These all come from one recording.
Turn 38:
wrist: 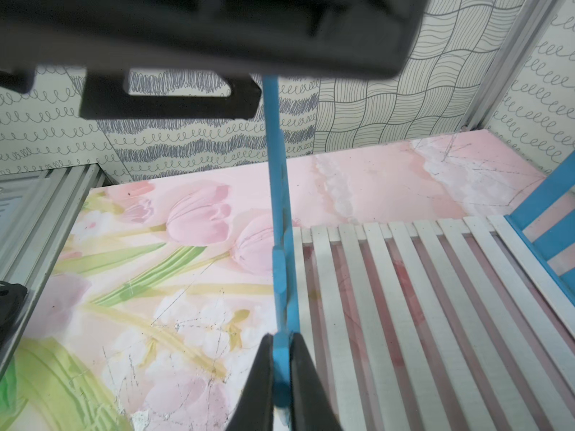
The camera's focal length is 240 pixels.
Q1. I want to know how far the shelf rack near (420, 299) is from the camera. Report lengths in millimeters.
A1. Approximately 265 millimeters.

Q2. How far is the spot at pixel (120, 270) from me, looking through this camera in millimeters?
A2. About 287 millimeters.

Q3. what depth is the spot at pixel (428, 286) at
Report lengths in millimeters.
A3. It's 274 millimeters away.

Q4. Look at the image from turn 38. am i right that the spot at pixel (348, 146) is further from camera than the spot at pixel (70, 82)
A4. Yes.

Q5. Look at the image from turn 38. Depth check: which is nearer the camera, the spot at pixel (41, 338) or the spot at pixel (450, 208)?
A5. The spot at pixel (41, 338) is nearer the lens.

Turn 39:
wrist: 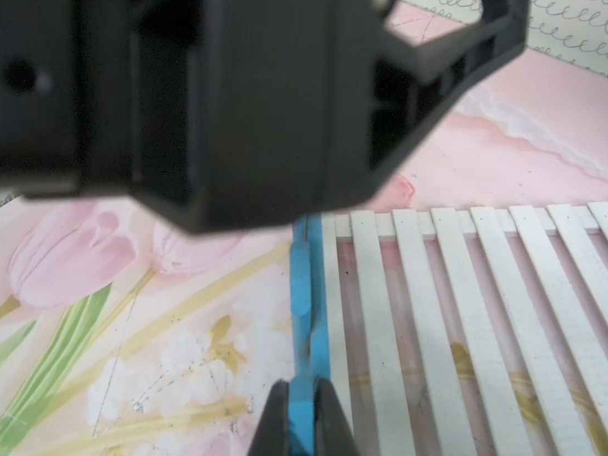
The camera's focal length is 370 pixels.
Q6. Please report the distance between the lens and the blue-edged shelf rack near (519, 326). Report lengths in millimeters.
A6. 249 millimeters from the camera.

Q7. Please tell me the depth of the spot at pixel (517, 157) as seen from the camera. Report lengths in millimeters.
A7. Approximately 354 millimeters.

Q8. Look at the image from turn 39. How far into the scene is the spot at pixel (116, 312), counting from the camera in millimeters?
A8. It's 279 millimeters away.

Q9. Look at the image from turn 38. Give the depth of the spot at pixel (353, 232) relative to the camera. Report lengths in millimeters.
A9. That's 319 millimeters.

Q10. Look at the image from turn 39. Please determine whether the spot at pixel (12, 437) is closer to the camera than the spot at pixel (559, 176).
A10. Yes.

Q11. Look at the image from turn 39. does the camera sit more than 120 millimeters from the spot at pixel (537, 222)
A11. Yes.

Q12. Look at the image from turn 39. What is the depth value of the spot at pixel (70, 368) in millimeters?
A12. 258 millimeters from the camera.

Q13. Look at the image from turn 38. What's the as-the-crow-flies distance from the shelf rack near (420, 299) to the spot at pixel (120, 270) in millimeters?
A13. Close to 346 millimeters.

